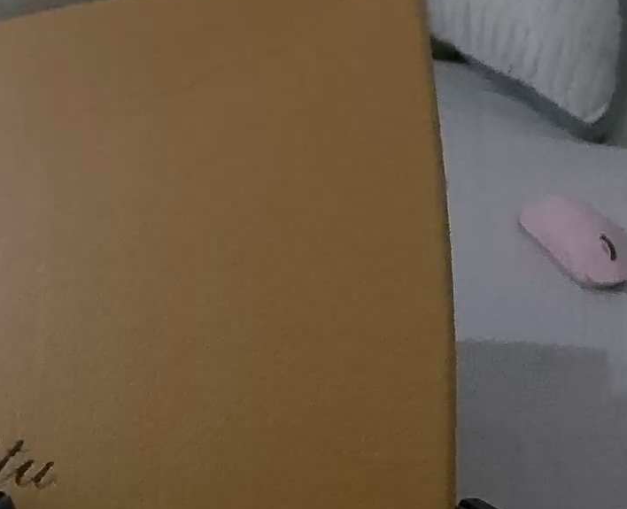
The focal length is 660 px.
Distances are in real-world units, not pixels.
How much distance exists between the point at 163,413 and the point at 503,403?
1.069ft

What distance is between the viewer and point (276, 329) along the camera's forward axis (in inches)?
5.25

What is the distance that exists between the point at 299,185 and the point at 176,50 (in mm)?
48

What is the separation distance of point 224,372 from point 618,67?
590mm

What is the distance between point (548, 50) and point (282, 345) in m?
0.566

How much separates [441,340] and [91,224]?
0.263 feet

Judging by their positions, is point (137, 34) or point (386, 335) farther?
point (137, 34)

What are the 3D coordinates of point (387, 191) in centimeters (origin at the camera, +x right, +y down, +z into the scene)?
(1.6, -1.4, 14.2)

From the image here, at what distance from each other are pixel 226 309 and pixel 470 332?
0.346m

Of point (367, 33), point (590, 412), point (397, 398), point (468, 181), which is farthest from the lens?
point (468, 181)

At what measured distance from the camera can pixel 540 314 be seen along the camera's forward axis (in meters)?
0.461

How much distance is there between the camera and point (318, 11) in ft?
0.502

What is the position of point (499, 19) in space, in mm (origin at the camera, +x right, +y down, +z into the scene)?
(191, -241, 628)

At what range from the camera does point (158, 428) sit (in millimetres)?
127

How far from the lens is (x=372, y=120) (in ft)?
0.478

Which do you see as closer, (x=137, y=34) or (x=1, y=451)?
(x=1, y=451)

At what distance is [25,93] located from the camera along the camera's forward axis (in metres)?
0.156

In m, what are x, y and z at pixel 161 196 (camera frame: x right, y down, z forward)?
(-0.033, -0.013, 0.144)

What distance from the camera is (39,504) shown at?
0.402ft

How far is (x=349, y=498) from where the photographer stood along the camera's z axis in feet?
0.394

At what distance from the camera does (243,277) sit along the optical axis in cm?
13.7

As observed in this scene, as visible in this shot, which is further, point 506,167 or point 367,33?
point 506,167

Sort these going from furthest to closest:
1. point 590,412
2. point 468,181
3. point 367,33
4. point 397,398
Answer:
point 468,181
point 590,412
point 367,33
point 397,398
